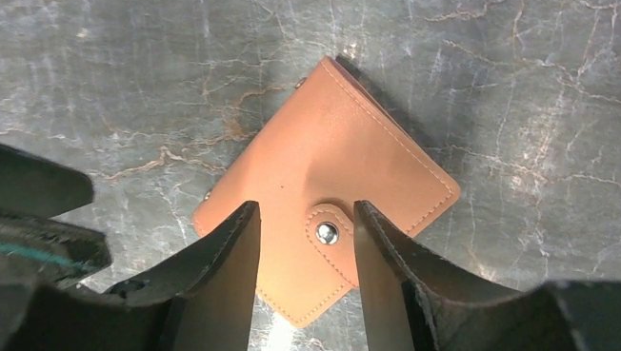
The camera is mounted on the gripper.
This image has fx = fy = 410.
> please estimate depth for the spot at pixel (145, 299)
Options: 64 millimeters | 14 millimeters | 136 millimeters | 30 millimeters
64 millimeters
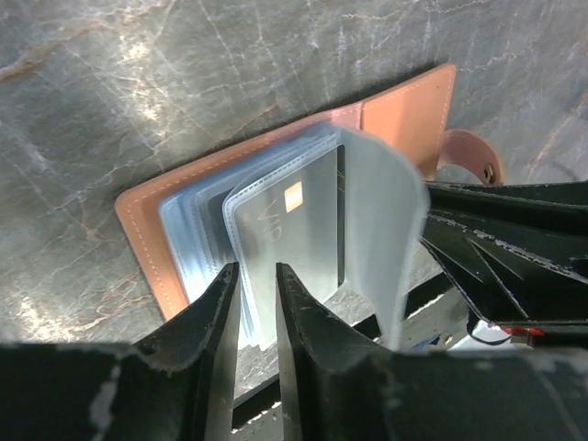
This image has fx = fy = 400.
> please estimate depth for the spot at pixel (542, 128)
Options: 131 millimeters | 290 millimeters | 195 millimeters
290 millimeters
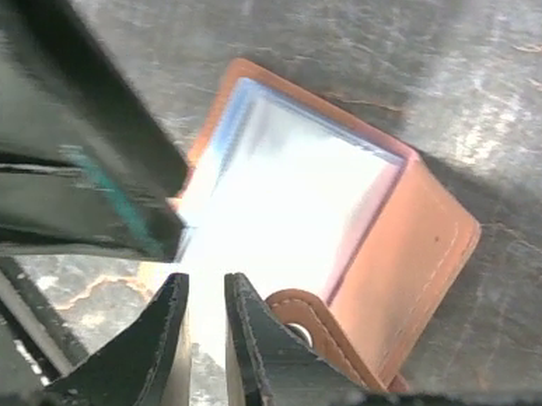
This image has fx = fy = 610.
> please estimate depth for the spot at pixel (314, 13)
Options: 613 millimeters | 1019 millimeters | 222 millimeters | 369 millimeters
222 millimeters
